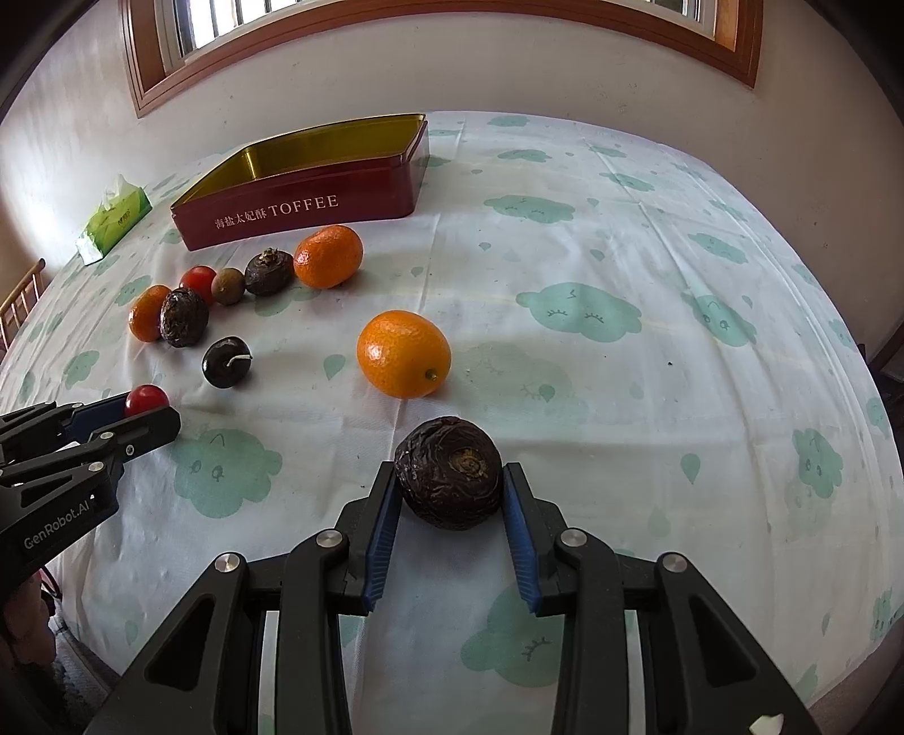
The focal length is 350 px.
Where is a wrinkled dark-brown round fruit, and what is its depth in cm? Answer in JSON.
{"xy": [447, 463], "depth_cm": 10.6}
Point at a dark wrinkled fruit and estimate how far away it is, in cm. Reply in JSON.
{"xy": [183, 312], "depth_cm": 16.2}
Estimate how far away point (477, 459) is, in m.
0.109
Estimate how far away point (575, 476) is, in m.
0.129
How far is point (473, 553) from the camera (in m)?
0.113
